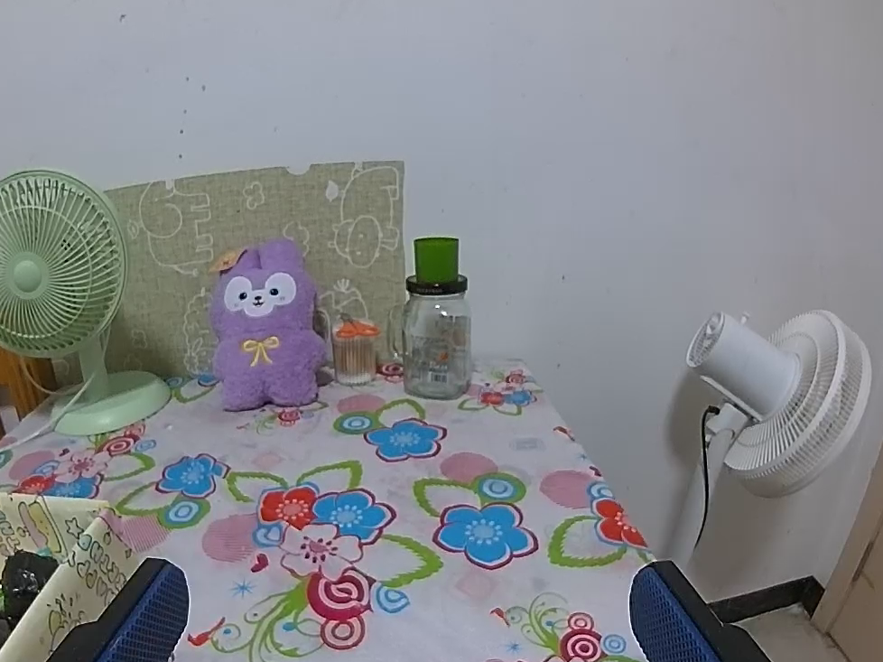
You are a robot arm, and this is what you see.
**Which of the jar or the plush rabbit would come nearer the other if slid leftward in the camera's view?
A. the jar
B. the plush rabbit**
A

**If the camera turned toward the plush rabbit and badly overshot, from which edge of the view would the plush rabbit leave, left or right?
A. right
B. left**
A

